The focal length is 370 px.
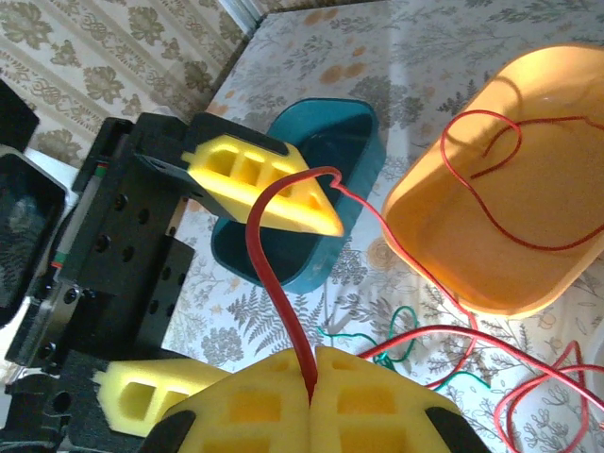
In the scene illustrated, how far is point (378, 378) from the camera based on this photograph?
7.3 cm

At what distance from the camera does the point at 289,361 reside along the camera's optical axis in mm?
82

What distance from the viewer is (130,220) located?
142mm

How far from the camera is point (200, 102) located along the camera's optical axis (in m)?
0.82

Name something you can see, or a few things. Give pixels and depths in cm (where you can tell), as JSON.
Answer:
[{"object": "teal bowl", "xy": [321, 142], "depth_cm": 52.1}, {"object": "orange bowl", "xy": [472, 283], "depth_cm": 34.1}, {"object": "green cable", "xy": [401, 327]}, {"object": "thick red cable", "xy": [270, 276]}]

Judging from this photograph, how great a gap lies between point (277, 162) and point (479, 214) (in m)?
0.29

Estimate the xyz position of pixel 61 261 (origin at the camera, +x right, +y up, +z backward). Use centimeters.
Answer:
(-8.8, -1.3, -13.2)

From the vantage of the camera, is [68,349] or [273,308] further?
[273,308]

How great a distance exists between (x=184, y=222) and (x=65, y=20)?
15.33 inches

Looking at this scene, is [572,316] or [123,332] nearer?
[123,332]

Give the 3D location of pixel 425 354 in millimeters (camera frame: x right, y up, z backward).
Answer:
(112, -119, -340)

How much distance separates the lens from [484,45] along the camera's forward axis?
1.482 feet

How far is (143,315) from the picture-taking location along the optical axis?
15.9 centimetres

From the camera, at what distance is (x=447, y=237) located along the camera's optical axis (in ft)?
1.22

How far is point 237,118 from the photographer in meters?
0.67

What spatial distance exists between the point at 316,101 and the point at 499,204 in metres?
0.25

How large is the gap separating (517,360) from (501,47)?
1.176 feet

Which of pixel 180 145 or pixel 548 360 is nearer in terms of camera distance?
pixel 180 145
